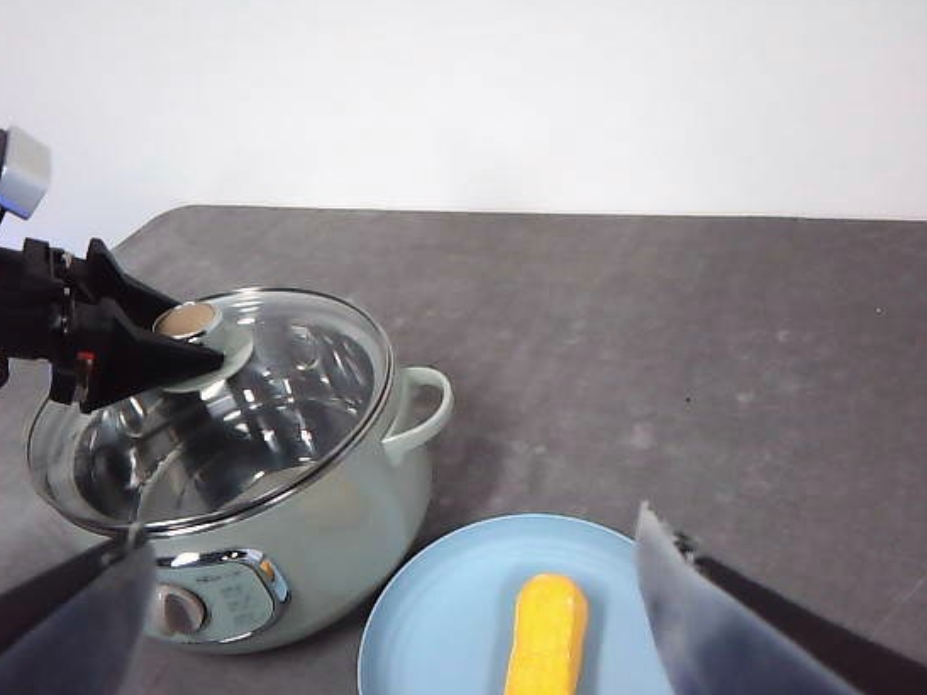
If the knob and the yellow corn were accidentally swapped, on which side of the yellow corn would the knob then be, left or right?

right

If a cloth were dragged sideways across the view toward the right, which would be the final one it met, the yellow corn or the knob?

the yellow corn

